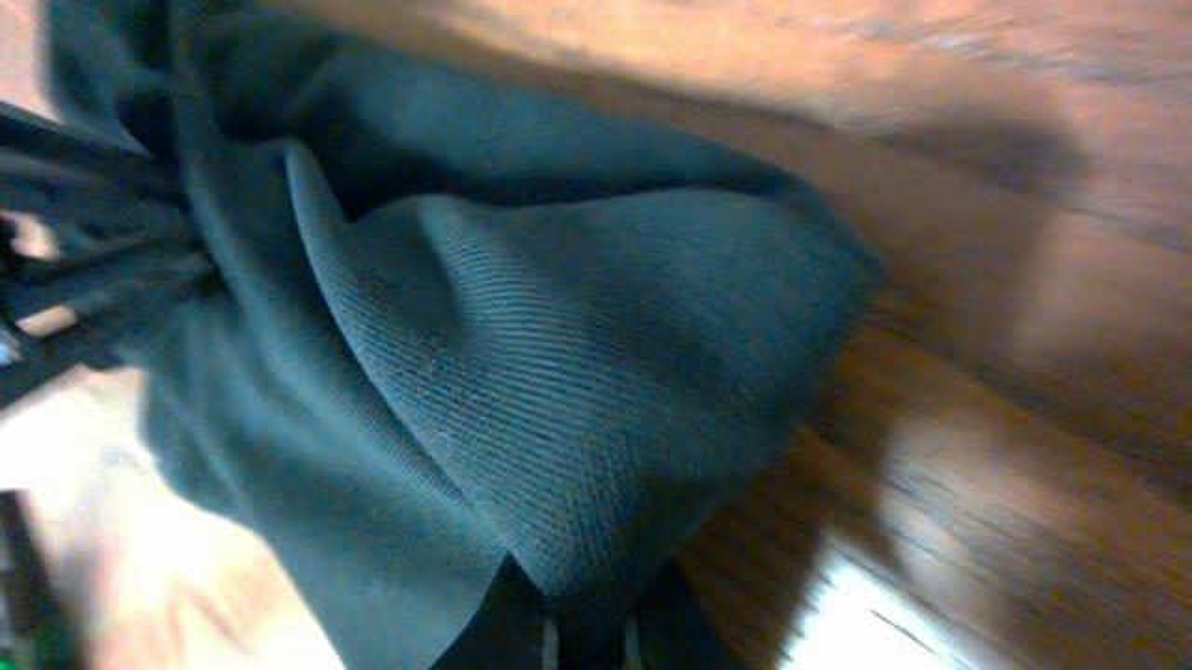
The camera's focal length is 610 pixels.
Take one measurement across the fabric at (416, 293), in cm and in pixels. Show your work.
Actual size ≈ 14.4 cm
Edges: (319, 618), (482, 78)
Size in the image = √((482 - 319)² + (618 - 78)²) = 564 px
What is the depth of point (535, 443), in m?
0.088
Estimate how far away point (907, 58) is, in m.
0.090
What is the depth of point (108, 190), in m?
0.151
